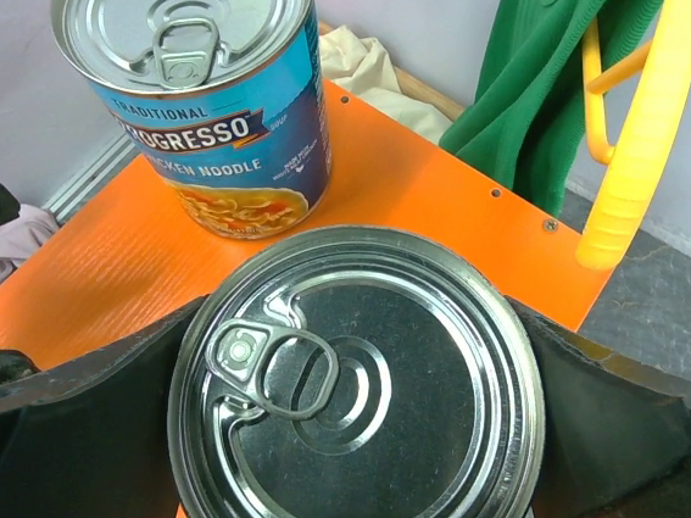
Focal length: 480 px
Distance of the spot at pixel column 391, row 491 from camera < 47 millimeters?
No
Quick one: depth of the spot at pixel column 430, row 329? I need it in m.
Depth: 0.105 meters.
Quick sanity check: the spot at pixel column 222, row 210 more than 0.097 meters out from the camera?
Yes
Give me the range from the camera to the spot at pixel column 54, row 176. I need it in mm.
Approximately 693 millimeters.
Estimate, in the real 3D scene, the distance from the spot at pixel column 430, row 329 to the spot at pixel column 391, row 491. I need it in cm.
I get 3.4 centimeters.
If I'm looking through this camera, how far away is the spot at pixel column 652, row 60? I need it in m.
The depth is 0.127 meters.
